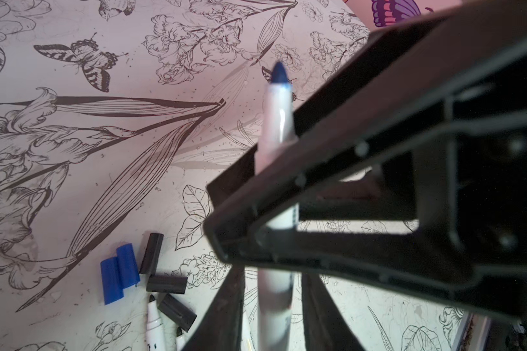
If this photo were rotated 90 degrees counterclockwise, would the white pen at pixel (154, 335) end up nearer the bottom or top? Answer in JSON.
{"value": "bottom"}

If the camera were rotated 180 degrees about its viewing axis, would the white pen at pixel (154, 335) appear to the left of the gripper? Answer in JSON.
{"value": "no"}

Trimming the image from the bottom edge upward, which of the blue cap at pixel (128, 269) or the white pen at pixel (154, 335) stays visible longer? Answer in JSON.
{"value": "the blue cap"}

